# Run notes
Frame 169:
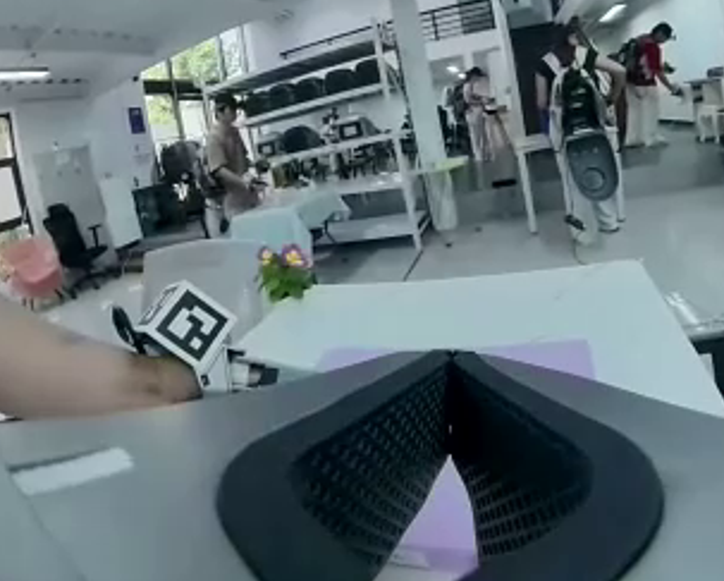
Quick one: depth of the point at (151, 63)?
roughly 13.3 ft
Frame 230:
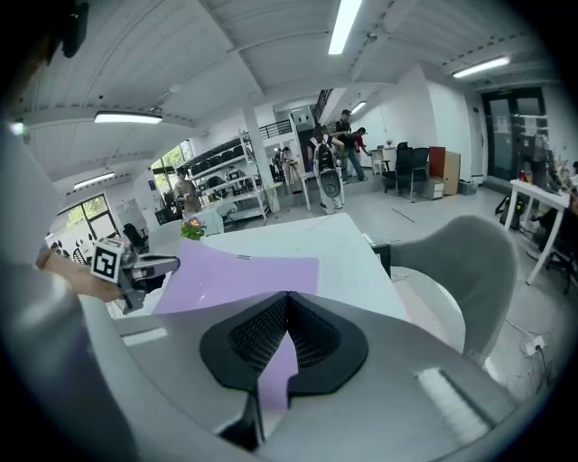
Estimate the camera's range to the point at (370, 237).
roughly 5.2 ft
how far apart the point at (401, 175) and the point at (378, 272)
roughly 9.9 ft
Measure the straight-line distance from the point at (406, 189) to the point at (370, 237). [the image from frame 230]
roughly 6.5 ft
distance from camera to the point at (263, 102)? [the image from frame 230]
roughly 8.1 ft
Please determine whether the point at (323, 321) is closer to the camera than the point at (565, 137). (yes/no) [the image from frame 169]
yes
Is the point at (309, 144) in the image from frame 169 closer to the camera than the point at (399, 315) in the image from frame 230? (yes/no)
no
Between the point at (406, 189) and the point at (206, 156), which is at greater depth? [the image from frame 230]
the point at (206, 156)
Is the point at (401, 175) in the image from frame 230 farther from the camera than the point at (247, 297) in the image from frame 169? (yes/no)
yes
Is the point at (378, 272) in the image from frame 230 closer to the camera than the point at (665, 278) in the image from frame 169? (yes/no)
yes
